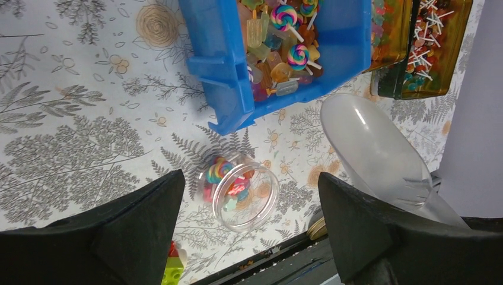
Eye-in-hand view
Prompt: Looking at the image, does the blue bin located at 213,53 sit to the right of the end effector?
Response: no

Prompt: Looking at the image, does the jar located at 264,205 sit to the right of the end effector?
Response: yes

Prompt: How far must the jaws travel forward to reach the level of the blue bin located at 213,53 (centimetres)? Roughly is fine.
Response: 11 centimetres

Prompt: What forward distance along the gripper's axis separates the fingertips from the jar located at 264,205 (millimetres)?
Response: 101 millimetres

